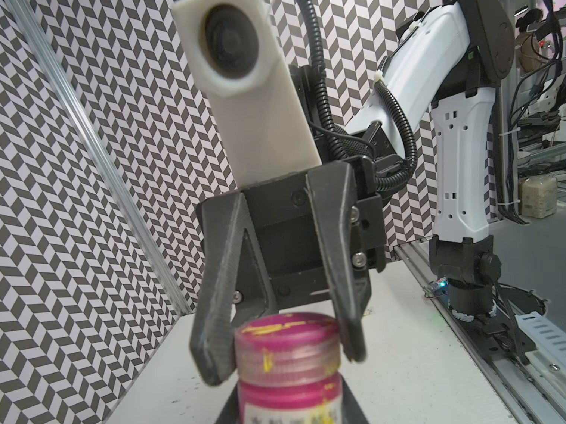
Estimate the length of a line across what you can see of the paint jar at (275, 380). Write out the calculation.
True size ≈ 2.9 cm
Edges: (238, 382), (340, 377)
Apparent size = √((340 − 238)² + (382 − 377)²) = 102 px
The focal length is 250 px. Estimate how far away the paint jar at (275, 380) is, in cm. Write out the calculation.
Depth = focal length × true size ÷ apparent size = 250 × 2.9 ÷ 102 = 7.1 cm
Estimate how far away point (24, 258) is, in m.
0.48
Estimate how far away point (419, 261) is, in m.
0.61
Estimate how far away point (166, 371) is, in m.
0.60
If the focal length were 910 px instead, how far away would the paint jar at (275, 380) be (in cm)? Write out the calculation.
Depth = focal length × true size ÷ apparent size = 910 × 2.9 ÷ 102 = 25.9 cm
